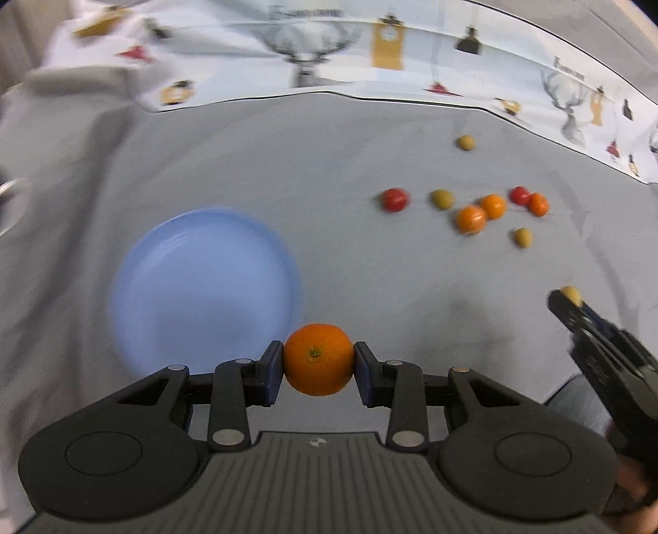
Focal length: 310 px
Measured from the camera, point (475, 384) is eight centimetres away.
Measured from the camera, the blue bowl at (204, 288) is thirty centimetres away.
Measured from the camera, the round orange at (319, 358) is thirteen centimetres away.
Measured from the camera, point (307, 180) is thirty-seven centimetres away.
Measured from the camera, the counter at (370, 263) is thirty-three centimetres away.
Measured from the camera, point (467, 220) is thirty-four centimetres away.
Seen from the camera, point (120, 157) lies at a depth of thirty-five centimetres.
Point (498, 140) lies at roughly forty-three centimetres from the camera.
